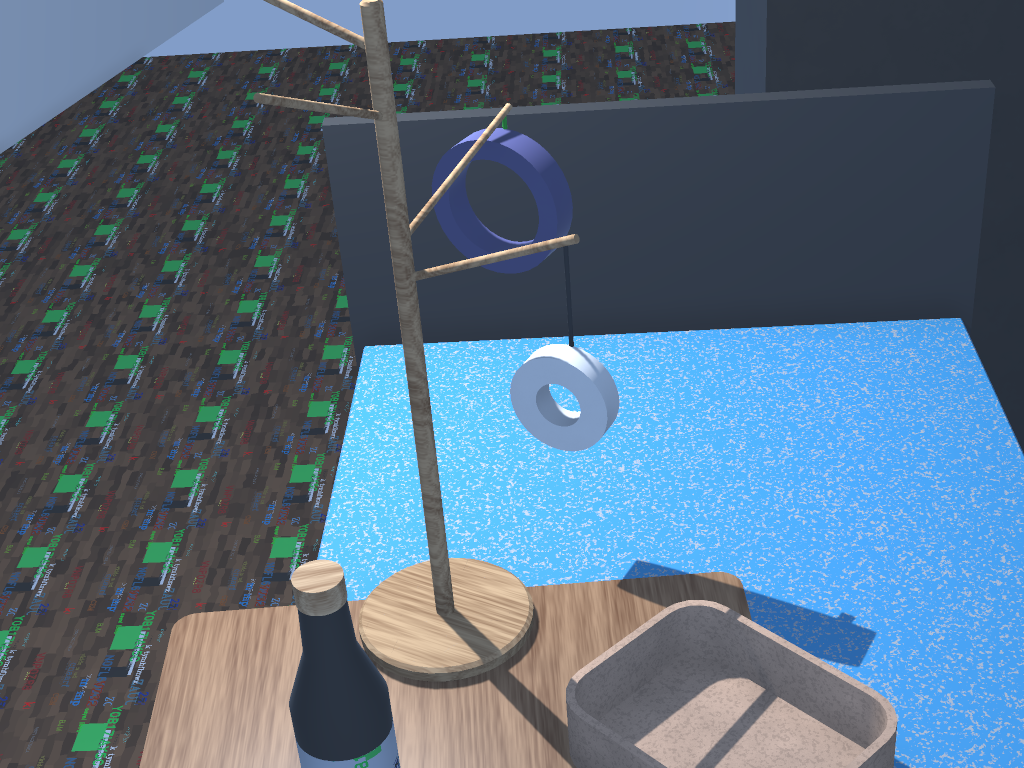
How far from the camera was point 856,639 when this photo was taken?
3.690 ft

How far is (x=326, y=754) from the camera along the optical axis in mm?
896

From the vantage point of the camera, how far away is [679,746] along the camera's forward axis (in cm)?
104.1

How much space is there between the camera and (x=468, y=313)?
1.529m

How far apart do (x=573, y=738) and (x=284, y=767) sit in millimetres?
205

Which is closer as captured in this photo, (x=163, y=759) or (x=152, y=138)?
(x=163, y=759)

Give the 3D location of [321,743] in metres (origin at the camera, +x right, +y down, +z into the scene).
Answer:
(-0.112, 0.212, 0.892)

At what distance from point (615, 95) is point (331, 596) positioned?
397.4 cm

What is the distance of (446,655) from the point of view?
1.120 metres

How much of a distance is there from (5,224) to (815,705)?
357.9 centimetres

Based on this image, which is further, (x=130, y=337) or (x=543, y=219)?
(x=130, y=337)

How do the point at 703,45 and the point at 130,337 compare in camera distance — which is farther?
the point at 703,45

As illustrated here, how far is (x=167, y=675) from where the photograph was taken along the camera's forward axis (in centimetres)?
114.5

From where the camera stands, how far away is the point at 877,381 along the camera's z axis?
4.676 ft

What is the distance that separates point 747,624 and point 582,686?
12.7 centimetres

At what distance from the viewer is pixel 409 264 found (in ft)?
3.291

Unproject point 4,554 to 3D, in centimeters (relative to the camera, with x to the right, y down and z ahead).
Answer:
(-96.3, 32.4, 287.4)
